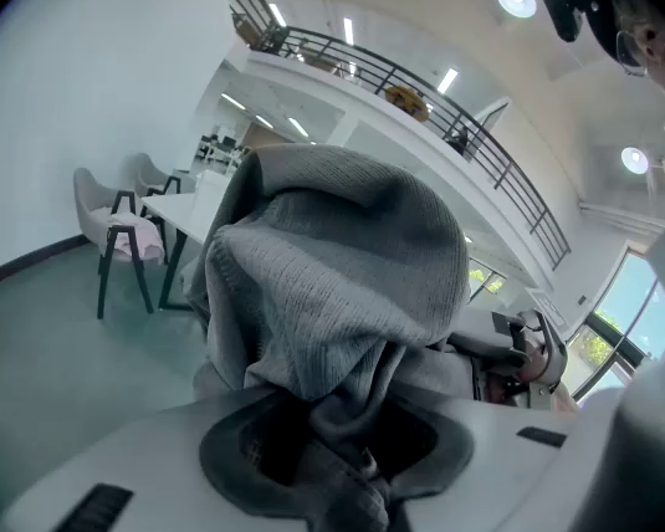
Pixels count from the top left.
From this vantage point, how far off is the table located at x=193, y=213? It's 722 millimeters away.
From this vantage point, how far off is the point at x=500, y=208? It's 2603 millimeters away.
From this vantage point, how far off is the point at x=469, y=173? It's 2531 millimeters away.
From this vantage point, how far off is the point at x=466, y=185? It's 2634 millimeters away.
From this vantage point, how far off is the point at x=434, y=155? It's 2583 millimeters away.
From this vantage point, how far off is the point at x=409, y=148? It's 2623 millimeters away.
